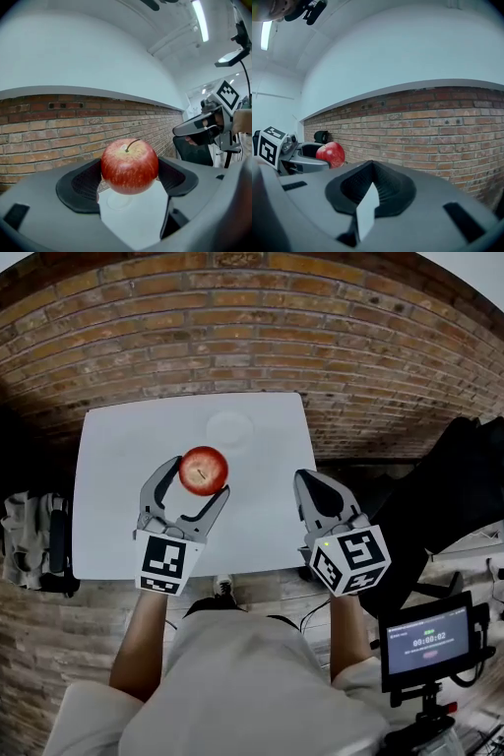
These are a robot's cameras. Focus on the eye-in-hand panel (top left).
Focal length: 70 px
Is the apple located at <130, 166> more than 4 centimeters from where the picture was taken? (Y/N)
Y.

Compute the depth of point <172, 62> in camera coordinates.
Estimated at 176.4 centimeters.

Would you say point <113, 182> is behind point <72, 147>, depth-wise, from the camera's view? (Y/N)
N.

